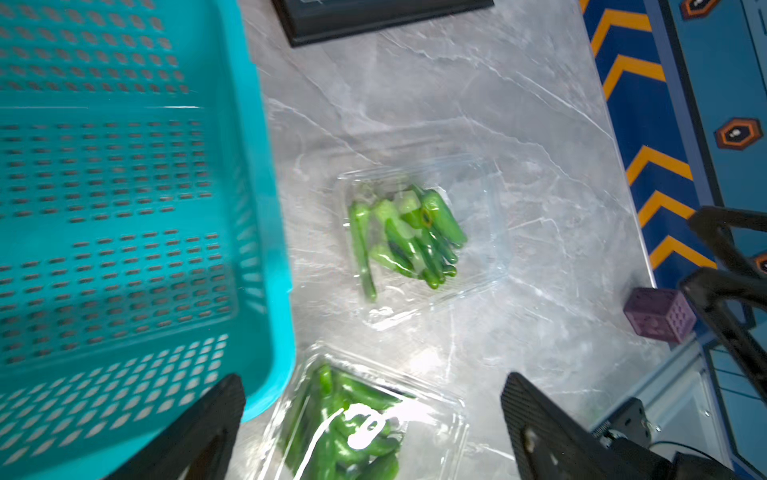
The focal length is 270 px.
Give the fingertip-relative position of the container at pixel <424, 419>, gripper frame. Roughly is fine. Say it as you would aloud.
Six centimetres to the right, twenty-two centimetres down, twelve centimetres forward
Relative to the hand, does the pepper at pixel <358, 211> fall on the left or right?
Left
Sideways move to line up with the teal basket at pixel <145, 274>, please. Roughly is fine. Say it as you would aloud.
Twenty centimetres to the left
